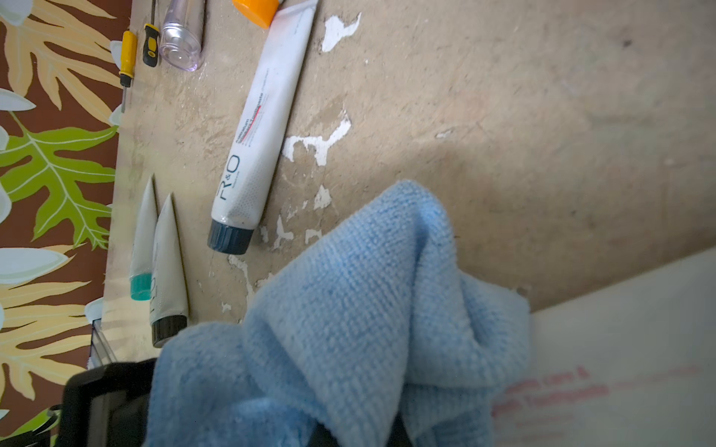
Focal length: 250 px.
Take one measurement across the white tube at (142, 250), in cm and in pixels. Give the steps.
Real span: about 16.1 cm
Edges: (138, 300), (149, 178)
Span in the image = sqrt((149 - 138)^2 + (300 - 178)^2) = 122 px
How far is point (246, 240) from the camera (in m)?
0.185
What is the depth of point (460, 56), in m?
0.111
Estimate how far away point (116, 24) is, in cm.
51.7
